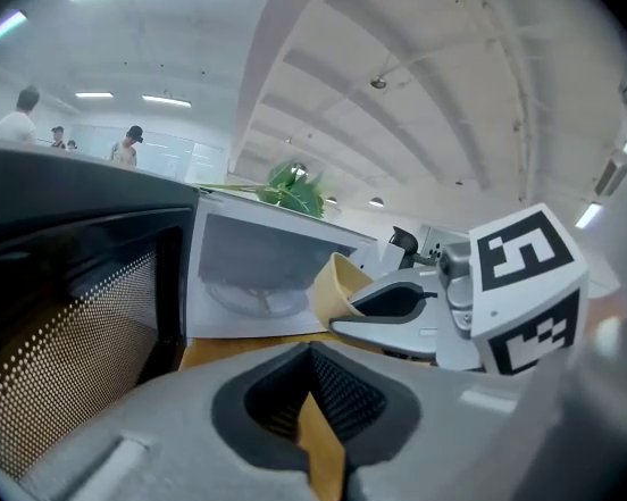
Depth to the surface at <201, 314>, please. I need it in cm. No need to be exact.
25

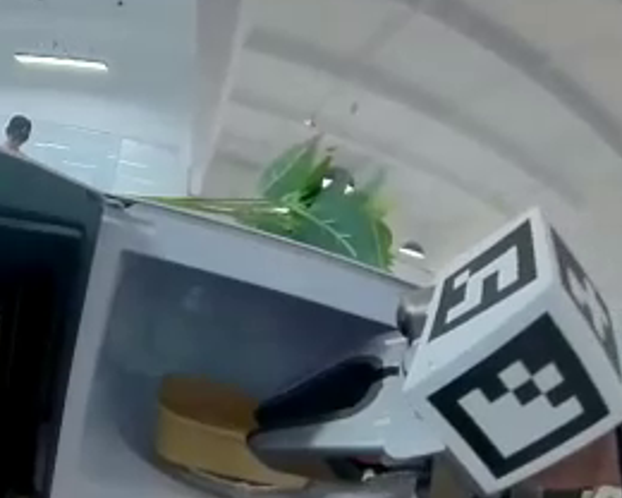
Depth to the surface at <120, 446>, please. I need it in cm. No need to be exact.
24

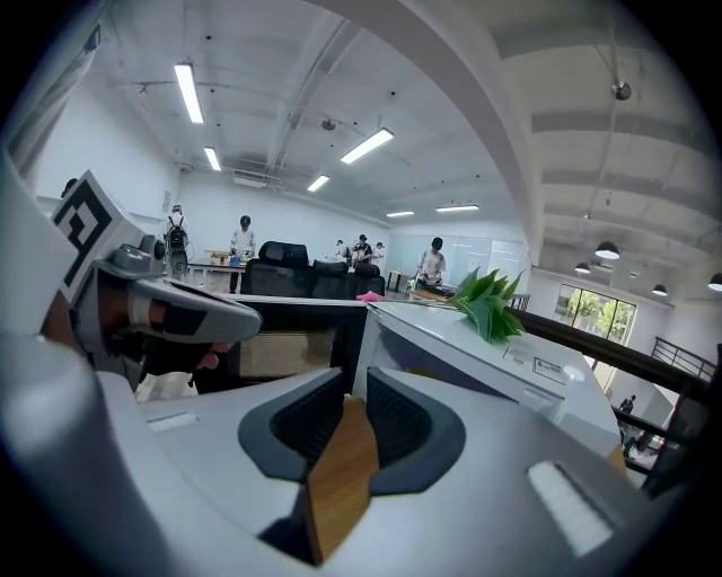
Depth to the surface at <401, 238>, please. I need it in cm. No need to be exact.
610

